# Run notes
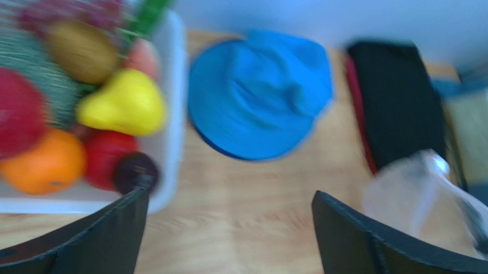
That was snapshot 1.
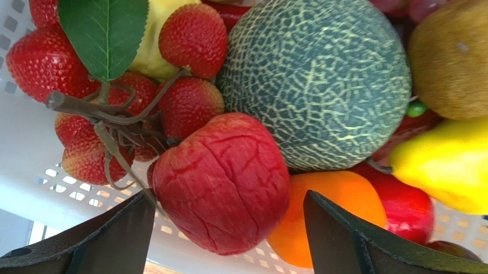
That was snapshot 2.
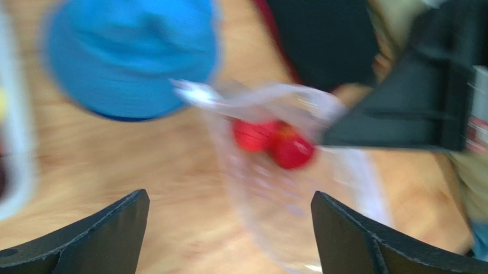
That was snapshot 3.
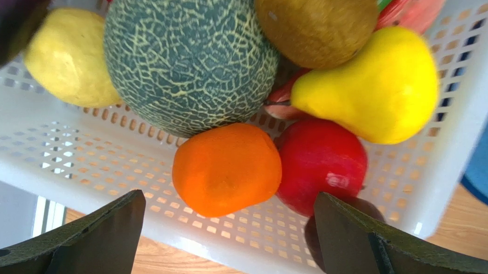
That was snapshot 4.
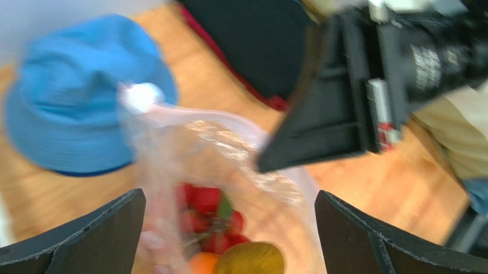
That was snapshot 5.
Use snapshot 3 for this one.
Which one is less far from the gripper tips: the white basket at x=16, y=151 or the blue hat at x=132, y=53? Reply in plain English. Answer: The answer is the white basket.
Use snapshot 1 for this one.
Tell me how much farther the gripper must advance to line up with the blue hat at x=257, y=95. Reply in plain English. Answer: 26.1 centimeters forward.
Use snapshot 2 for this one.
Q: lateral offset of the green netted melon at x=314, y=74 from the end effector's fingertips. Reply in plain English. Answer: I'd say 4.1 centimeters right.
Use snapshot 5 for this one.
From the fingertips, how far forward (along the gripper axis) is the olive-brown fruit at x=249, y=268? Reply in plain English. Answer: Around 1.9 centimeters forward.
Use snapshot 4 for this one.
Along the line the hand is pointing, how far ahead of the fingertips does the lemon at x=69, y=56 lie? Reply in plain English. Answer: The lemon at x=69, y=56: 9.3 centimeters.
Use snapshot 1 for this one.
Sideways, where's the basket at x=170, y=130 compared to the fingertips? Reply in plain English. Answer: Estimate: 7.1 centimeters left.
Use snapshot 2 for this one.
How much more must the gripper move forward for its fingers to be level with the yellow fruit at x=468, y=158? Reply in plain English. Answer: 3.3 centimeters.
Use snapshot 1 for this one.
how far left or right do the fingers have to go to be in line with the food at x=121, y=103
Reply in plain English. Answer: Approximately 11.4 centimeters left.
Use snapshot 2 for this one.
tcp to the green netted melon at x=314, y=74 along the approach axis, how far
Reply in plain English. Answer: About 4.6 centimeters.
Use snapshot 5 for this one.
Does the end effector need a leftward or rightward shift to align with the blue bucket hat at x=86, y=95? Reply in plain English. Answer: Left.
